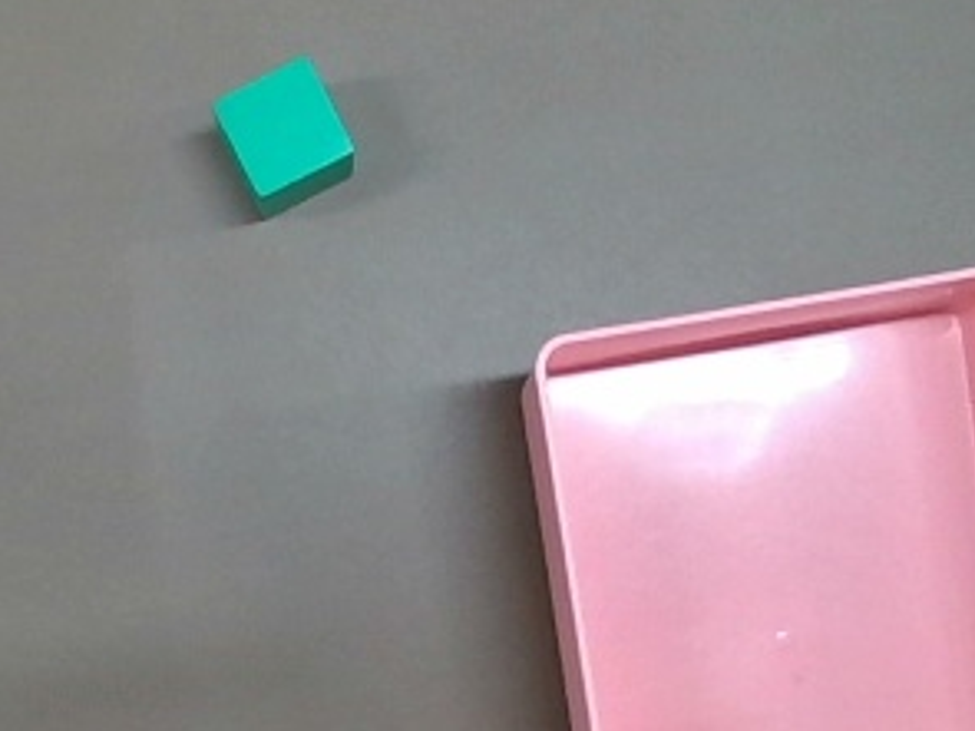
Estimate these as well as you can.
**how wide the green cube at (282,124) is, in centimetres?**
It's about 5 centimetres across.

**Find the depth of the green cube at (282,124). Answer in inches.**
23 inches or so.

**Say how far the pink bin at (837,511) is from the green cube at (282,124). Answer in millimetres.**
My estimate is 327 millimetres.

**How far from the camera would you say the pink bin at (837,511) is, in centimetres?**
Estimated at 63 centimetres.

